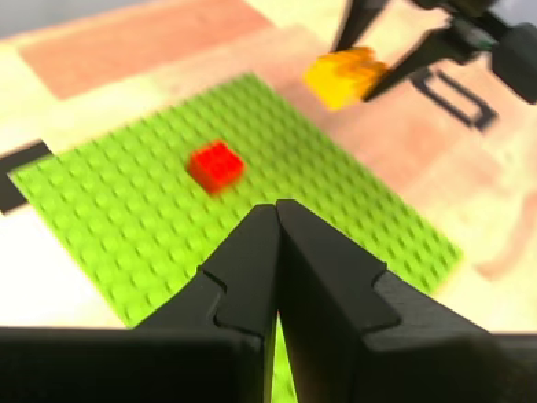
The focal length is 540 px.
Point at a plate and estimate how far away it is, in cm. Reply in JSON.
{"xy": [147, 211], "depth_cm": 38.7}
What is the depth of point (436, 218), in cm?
45.8
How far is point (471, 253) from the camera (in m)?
0.440
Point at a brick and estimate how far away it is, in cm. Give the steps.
Position in the image: (345, 76)
Endpoints: (326, 54), (366, 94)
Span in pixels = √((366 − 326)² + (94 − 54)²) = 57 px
Real span ≈ 3.9 cm
Depth = focal length × real span / span in pixels = 540 × 3.9 / 57 = 36.9 cm
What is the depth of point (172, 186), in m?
0.406
